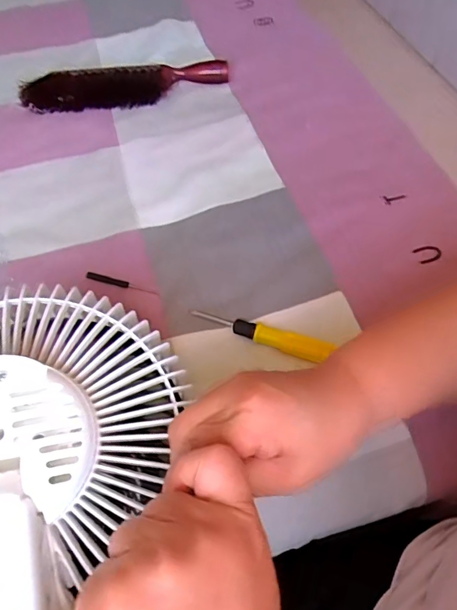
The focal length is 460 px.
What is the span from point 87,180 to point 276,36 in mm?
395

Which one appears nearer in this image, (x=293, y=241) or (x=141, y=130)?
(x=293, y=241)

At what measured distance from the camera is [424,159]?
21.54 inches

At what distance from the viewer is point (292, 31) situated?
71.2 centimetres

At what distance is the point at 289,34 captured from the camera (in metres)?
0.70

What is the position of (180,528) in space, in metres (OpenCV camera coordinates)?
(-0.019, 0.089, 0.184)

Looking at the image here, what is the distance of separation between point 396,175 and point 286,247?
6.47 inches

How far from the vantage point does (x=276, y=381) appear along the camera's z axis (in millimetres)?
255

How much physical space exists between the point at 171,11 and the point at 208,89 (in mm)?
245

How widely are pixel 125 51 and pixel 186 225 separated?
1.299 feet

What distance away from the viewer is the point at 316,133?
56.5 cm

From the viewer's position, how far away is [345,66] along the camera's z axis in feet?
2.17

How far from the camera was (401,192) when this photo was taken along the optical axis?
0.49 m

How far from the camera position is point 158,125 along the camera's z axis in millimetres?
592

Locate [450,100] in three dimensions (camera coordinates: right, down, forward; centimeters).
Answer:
(62.3, -57.4, 129.3)

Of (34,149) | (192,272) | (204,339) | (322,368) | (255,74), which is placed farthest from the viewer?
(255,74)

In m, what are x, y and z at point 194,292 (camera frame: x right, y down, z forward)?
(-0.032, -0.012, 0.442)

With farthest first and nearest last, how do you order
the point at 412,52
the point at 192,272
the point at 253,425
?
the point at 412,52 > the point at 192,272 > the point at 253,425

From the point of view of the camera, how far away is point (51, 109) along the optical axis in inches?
24.20

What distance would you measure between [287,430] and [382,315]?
0.21 m

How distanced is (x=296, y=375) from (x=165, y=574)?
0.427 ft

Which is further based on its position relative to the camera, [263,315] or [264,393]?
[263,315]
